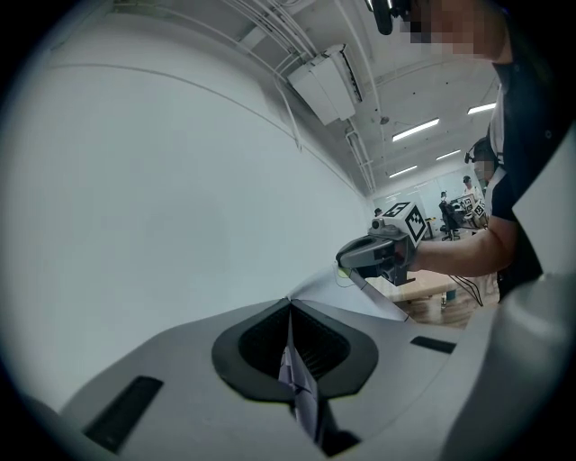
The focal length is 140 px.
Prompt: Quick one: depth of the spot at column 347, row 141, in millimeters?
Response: I'd say 2061mm.

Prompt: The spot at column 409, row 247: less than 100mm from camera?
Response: no

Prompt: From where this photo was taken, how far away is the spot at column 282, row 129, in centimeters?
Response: Somewhere near 91.2cm.

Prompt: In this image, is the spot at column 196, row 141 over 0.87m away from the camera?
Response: no

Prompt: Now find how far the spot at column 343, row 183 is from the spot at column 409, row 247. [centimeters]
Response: Roughly 229.7cm.

